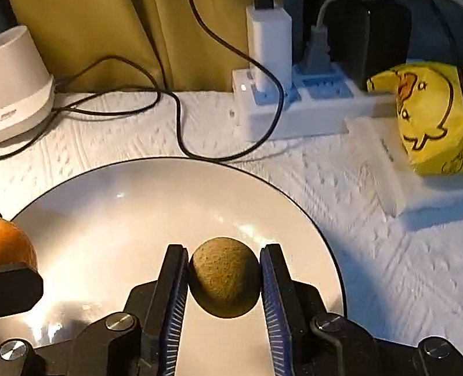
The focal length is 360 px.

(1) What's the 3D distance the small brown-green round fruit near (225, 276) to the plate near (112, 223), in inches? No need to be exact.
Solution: 4
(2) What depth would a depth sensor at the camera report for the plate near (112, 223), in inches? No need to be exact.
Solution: 8
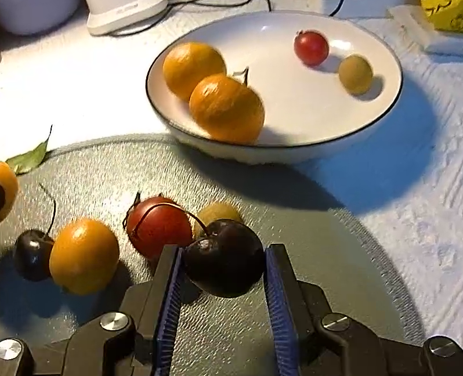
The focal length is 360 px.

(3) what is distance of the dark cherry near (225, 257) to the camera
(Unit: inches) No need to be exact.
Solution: 4
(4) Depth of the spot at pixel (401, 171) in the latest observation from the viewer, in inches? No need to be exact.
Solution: 8
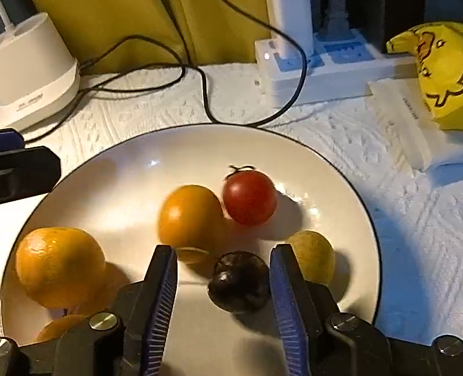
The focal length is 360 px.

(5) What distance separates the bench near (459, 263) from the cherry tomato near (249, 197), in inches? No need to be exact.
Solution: 5
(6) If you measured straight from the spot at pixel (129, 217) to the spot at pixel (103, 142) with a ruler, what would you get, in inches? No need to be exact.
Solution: 4
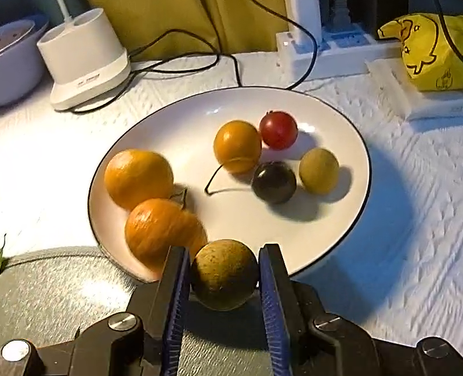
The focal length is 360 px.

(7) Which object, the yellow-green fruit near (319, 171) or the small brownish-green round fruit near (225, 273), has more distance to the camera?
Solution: yellow-green fruit
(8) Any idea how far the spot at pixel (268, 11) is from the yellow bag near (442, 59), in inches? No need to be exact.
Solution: 7
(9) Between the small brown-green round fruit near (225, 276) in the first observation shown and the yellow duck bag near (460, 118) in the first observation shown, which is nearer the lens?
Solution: small brown-green round fruit
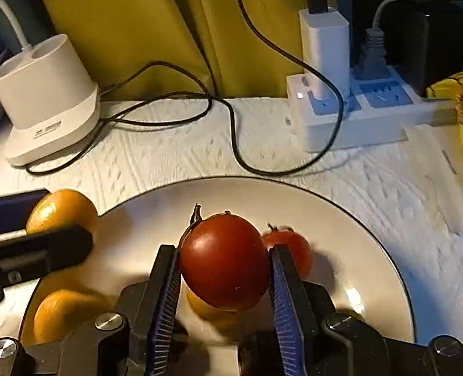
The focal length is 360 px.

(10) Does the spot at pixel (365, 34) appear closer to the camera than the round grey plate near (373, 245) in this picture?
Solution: no
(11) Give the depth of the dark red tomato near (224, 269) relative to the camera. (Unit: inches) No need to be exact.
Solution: 4
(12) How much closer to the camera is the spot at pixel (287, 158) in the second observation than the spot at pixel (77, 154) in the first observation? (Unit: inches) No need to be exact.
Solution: 3
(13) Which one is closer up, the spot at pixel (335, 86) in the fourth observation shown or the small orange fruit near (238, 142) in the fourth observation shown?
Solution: small orange fruit near (238, 142) in the fourth observation shown
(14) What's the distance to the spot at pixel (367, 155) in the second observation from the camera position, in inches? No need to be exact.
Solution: 8
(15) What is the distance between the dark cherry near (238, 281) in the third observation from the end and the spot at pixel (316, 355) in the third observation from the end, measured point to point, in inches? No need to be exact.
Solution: 3
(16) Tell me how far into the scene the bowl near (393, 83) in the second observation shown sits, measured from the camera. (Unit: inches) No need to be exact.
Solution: 8
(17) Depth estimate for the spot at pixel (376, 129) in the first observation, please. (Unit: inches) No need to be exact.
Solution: 9
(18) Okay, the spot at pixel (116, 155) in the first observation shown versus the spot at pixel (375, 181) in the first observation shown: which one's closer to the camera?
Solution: spot at pixel (375, 181) in the first observation shown
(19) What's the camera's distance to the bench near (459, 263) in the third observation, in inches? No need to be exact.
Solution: 6
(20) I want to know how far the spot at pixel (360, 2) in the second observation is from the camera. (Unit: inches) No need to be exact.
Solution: 13
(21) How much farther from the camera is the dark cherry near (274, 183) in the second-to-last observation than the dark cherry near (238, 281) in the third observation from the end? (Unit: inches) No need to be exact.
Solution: 3
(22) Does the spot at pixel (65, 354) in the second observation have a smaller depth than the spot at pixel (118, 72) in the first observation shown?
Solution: yes
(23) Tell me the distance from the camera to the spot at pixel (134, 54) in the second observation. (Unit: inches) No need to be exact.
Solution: 13
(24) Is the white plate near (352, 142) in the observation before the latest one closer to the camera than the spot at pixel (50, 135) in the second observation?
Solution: yes
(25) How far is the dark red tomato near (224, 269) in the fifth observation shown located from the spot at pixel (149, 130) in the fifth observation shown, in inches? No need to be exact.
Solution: 8
